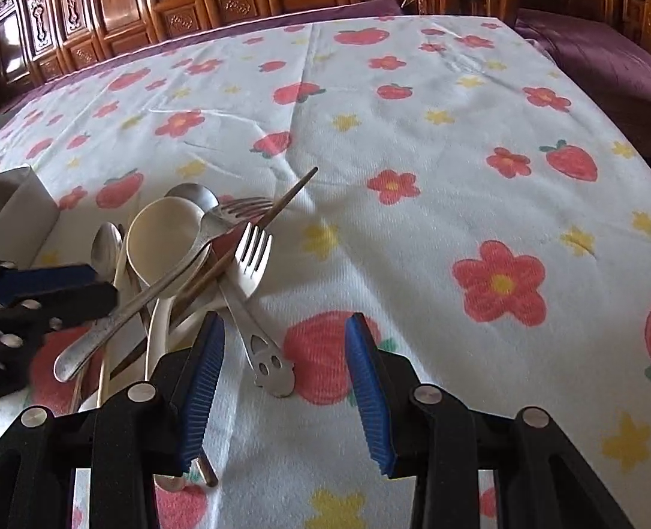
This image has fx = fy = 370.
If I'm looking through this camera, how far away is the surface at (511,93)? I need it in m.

0.307 m

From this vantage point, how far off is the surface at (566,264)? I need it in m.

0.184 m

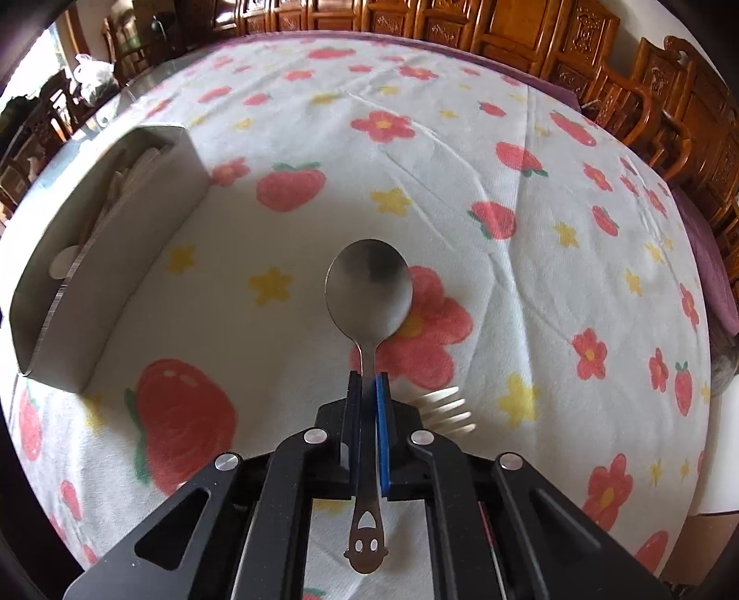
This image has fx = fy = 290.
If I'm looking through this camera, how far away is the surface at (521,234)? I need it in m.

0.169 m

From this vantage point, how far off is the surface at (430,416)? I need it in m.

0.126 m

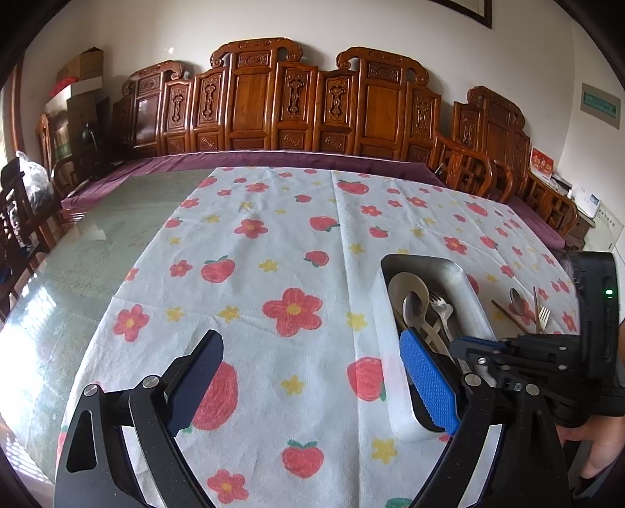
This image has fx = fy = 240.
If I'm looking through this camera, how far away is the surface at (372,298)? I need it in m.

0.278 m

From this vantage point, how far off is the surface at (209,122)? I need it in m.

1.079 m

